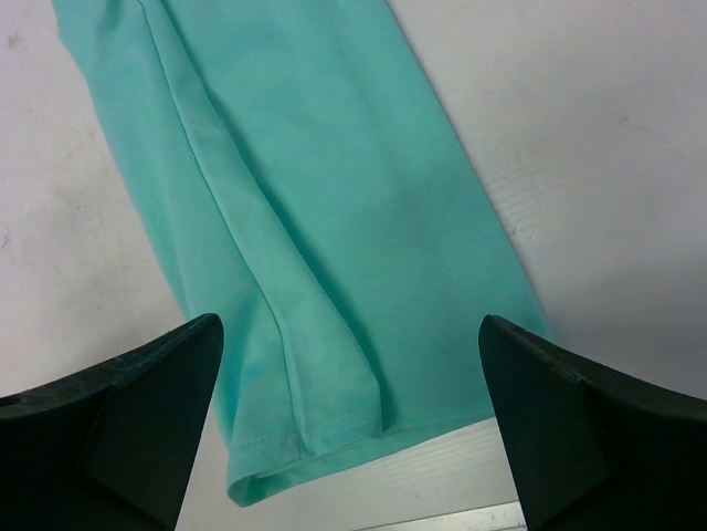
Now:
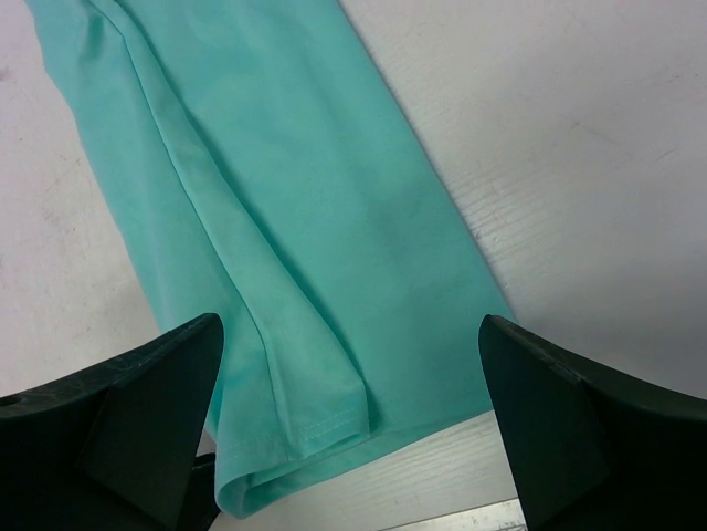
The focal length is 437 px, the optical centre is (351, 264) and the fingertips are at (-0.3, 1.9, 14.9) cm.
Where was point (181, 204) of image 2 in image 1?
[198, 189]
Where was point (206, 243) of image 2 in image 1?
[223, 231]
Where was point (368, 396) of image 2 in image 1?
[383, 395]
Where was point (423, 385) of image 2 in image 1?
[447, 382]
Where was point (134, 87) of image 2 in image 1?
[152, 61]
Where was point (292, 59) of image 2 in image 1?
[323, 38]
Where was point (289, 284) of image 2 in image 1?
[309, 276]
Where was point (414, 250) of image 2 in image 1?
[445, 244]
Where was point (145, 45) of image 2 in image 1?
[165, 16]
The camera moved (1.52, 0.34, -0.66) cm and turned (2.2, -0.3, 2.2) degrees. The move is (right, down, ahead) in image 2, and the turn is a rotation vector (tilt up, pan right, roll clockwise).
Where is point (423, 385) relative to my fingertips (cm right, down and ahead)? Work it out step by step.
Match in image 1: (447, 382)
Lens distortion: small
Without the rotation = (447, 382) rotated by (-2.2, 0.3, -2.2) degrees = (455, 396)
Disparity in x = 455 − 423 = 32 px
Pixels from centre = 455 − 351 = 104 px
Depth = (focal length × move right − pixels from centre × move ahead) ÷ disparity = (437 × 1.52 − 104 × (-0.66)) ÷ 32 = (664.24 − (-68.64)) ÷ 32 = 732.88 ÷ 32 = 22.9 cm
Right of the camera = (x − centre x) × depth ÷ focal length = (423 − 351) × 22.9 ÷ 437 = 3.8 cm
Down from the camera = (y − centre y) × depth ÷ focal length = (385 − 264) × 22.9 ÷ 437 = 6.3 cm
From the fingertips = (right, down, depth) − fingertips = (3.8, 6.3, 22.9) − (-0.3, 1.9, 14.9) = (4.1, 4.4, 8.0) cm
Between the fingers? no
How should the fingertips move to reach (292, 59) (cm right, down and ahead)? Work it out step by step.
Match in image 1: (323, 38)
Lens distortion: small
Without the rotation = (323, 38) rotated by (-2.2, 0.3, -2.2) degrees = (318, 60)
Disparity in x = 318 − 292 = 26 px
Pixels from centre = 318 − 351 = -33 px
Depth = (focal length × move right − pixels from centre × move ahead) ÷ disparity = (437 × 1.52 − (-33) × (-0.66)) ÷ 26 = (664.24 − 21.78) ÷ 26 = 642.46 ÷ 26 = 24.7 cm
Right of the camera = (x − centre x) × depth ÷ focal length = (292 − 351) × 24.7 ÷ 437 = -3.3 cm
Down from the camera = (y − centre y) × depth ÷ focal length = (59 − 264) × 24.7 ÷ 437 = -11.6 cm
From the fingertips = (right, down, depth) − fingertips = (-3.3, -11.6, 24.7) − (-0.3, 1.9, 14.9) = (-3.0, -13.5, 9.8) cm
Between the fingers? no
